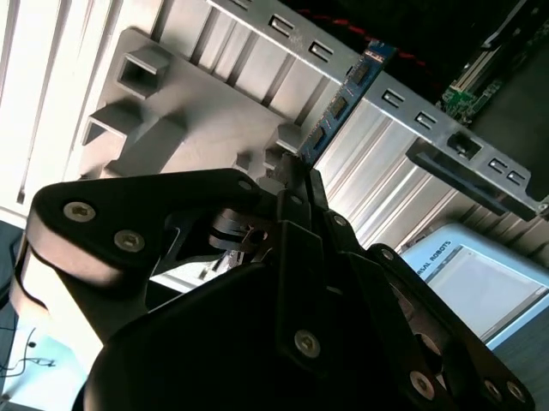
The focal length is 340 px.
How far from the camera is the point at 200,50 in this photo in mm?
318

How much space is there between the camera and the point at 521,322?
480 mm

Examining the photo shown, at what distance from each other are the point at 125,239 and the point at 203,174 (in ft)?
0.132

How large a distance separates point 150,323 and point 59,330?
0.031 m

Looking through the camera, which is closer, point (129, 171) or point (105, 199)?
point (105, 199)

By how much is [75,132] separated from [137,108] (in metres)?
0.079

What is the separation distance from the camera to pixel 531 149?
0.869 ft

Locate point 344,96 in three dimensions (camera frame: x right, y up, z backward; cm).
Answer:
(3.2, 4.8, -15.3)

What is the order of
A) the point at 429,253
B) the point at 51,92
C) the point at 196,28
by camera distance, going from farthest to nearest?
1. the point at 429,253
2. the point at 51,92
3. the point at 196,28

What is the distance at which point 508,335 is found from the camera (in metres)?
0.492

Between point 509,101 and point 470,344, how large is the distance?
11.79 inches

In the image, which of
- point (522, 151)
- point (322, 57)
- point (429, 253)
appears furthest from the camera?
point (429, 253)

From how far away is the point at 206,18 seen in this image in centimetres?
30.3

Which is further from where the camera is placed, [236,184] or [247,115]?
[247,115]

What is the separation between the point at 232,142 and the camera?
1.168 feet

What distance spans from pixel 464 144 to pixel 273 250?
145 mm

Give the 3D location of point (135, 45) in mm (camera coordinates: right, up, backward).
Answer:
(-127, 145, -310)

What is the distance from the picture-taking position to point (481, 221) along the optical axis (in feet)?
1.343

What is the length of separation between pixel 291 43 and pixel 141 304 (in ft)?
0.443

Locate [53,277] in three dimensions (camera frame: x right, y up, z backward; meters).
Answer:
(-0.048, -0.016, -0.073)

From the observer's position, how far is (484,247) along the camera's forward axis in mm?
392

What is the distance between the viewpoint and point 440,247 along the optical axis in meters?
0.386

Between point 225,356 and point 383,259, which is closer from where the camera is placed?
point 225,356
